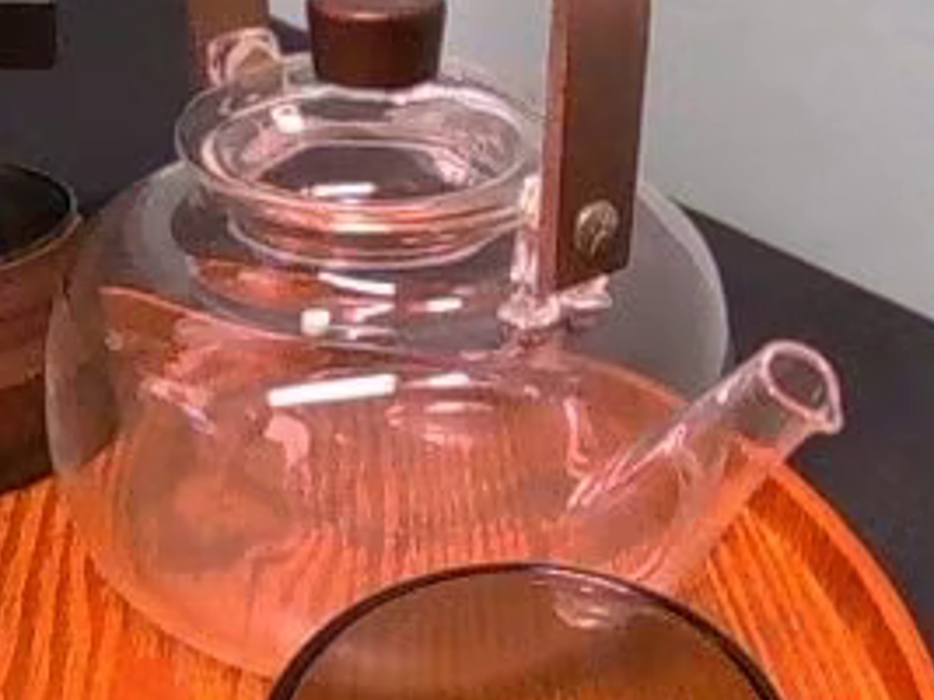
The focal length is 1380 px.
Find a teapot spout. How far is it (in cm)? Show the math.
Pixel: (659, 505)
Endpoints: (667, 425), (743, 503)
Span in the image = sqrt((743 - 667)^2 + (503 - 425)^2) = 109 px
Real span: about 1.9 cm
Depth = focal length * real span / span in the image = 1380 * 1.9 / 109 = 24.1 cm
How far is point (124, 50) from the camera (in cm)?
67.9
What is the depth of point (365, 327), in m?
0.246
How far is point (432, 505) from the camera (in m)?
0.246
